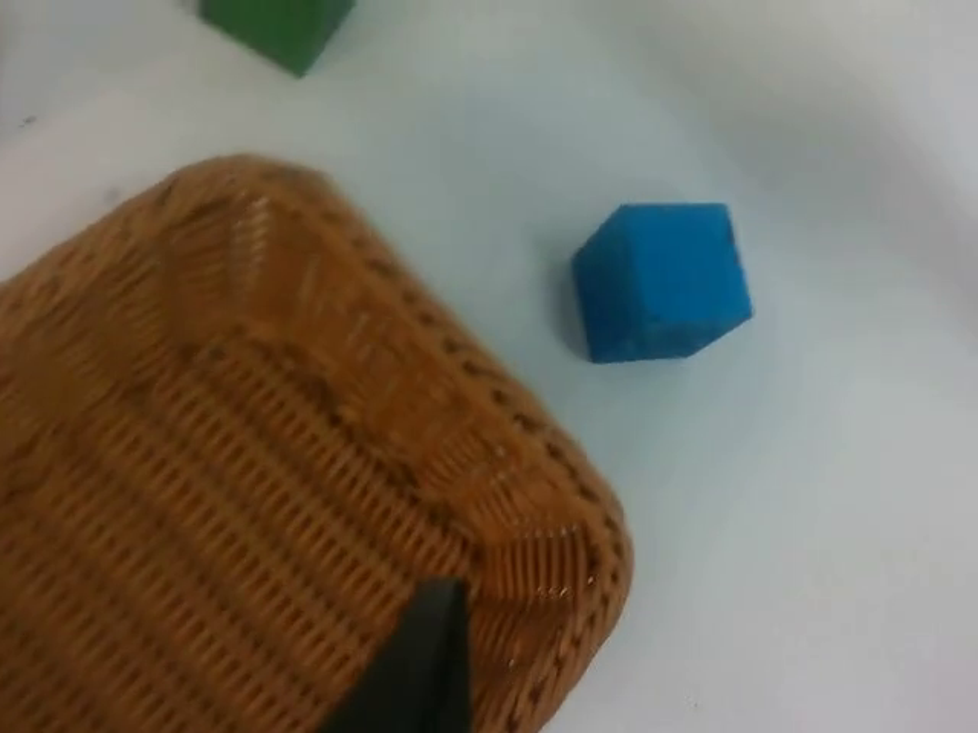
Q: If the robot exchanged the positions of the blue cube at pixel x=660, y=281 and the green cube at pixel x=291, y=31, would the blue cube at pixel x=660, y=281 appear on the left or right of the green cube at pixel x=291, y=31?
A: Left.
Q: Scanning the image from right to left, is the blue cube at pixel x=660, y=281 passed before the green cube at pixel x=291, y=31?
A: Yes.
